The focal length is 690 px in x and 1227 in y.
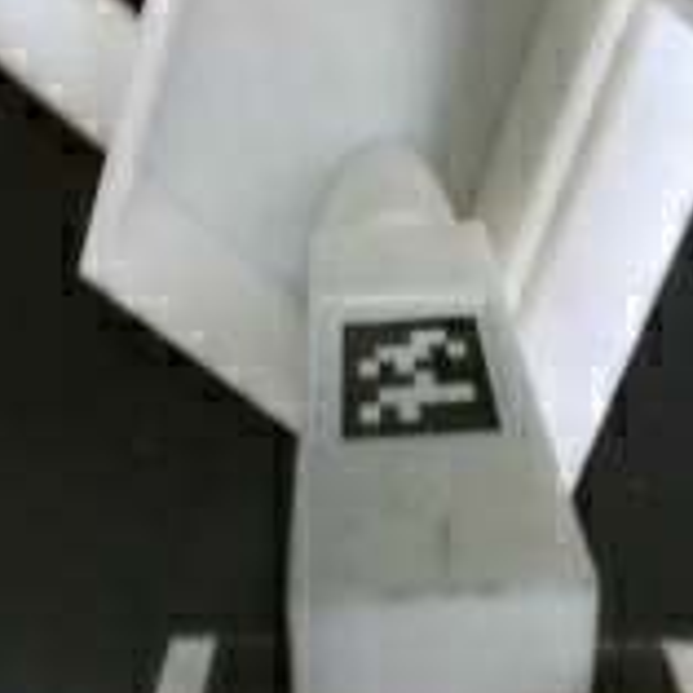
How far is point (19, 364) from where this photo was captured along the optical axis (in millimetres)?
156

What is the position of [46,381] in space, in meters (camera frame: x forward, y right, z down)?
(0.157, -0.066, 0.004)

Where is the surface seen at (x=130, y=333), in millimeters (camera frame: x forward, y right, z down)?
(156, -47, -2)

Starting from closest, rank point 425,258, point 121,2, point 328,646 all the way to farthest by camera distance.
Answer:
point 328,646
point 425,258
point 121,2

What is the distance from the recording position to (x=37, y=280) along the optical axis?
152 millimetres

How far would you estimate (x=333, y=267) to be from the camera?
0.332 feet

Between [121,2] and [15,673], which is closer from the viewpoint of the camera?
[121,2]

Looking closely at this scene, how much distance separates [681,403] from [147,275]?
127 millimetres

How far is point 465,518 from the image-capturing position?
0.235ft

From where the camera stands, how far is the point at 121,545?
168mm

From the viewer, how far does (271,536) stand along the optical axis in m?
0.170

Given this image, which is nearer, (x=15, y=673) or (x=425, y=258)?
(x=425, y=258)

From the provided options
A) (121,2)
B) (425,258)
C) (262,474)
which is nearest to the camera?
(425,258)

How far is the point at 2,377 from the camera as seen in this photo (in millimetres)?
157

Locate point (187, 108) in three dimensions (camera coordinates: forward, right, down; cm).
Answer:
(14.4, -3.2, -2.7)

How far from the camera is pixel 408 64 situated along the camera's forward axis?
0.472 ft

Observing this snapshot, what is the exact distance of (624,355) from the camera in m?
0.132

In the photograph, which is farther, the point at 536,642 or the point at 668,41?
the point at 668,41

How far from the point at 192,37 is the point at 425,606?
0.096 metres

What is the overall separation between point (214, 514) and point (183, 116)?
5.4cm

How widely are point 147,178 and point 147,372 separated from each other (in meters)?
0.026

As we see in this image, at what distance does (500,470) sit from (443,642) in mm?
14

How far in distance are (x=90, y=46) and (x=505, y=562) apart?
93mm
